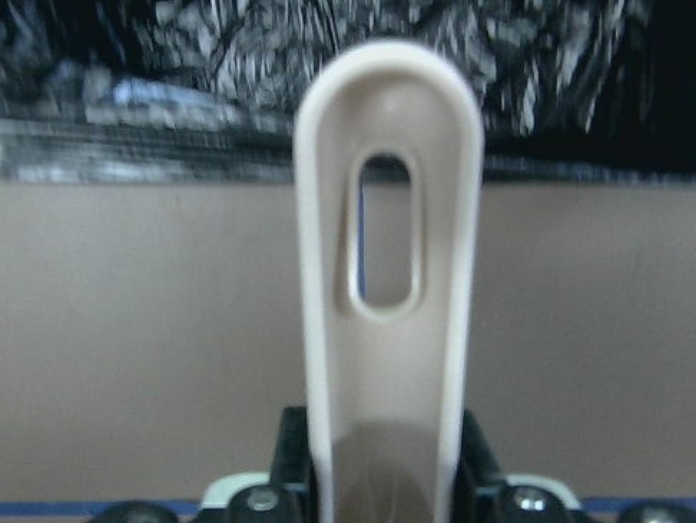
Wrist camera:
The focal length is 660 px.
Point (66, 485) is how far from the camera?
38 centimeters
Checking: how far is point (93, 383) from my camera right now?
37 centimeters
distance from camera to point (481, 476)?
12 centimeters
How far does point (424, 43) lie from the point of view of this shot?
33 centimeters
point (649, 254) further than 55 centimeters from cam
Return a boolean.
False
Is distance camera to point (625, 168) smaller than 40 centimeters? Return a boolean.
True
